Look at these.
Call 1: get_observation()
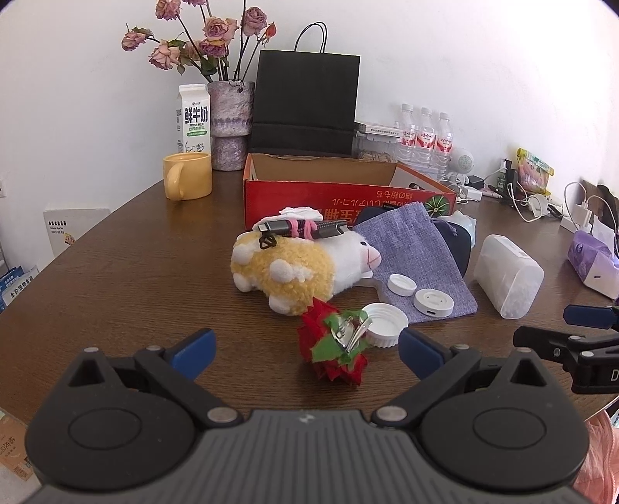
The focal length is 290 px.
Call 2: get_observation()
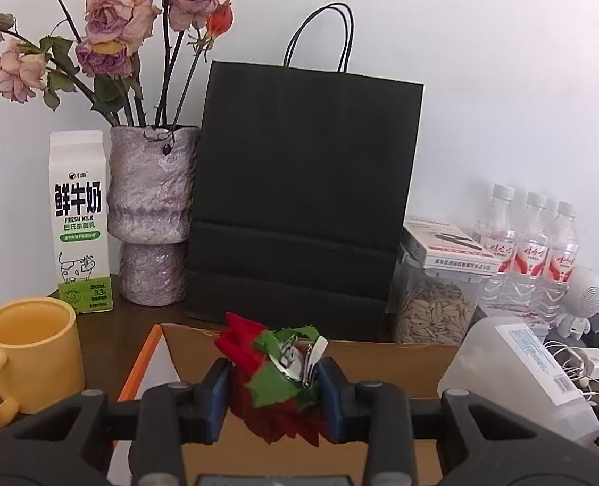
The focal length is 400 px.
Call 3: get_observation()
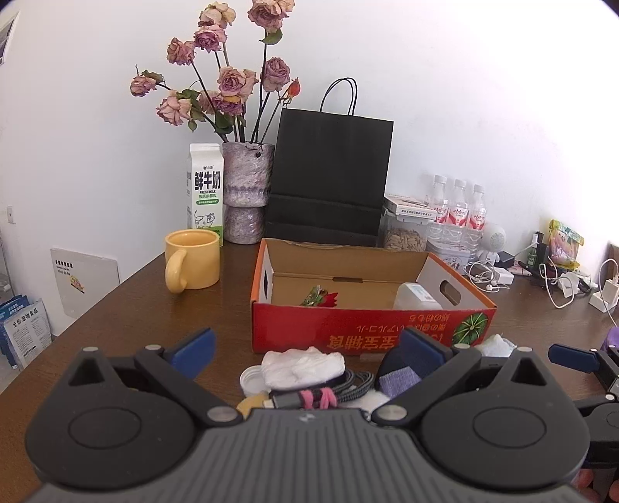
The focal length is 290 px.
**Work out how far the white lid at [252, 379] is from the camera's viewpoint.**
approx. 26.5 centimetres

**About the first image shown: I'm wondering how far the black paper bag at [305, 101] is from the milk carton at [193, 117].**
approx. 27.8 centimetres

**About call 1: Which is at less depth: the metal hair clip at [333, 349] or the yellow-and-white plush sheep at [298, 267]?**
the metal hair clip

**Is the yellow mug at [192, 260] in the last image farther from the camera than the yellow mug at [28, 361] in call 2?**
yes

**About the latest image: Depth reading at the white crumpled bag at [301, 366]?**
approx. 23.3 centimetres

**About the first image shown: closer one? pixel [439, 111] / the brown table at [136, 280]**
the brown table at [136, 280]

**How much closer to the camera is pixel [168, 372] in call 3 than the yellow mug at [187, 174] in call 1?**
40.2 centimetres

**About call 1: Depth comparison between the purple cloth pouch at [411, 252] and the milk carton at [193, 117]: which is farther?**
the milk carton

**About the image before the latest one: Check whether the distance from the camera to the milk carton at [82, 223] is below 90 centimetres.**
yes

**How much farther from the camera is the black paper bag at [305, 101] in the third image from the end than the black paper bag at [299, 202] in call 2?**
17.4 centimetres

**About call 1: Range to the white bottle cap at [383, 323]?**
approx. 22.7 centimetres

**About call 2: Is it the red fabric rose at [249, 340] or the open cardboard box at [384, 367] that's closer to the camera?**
the red fabric rose

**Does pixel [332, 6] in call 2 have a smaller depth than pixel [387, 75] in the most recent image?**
yes

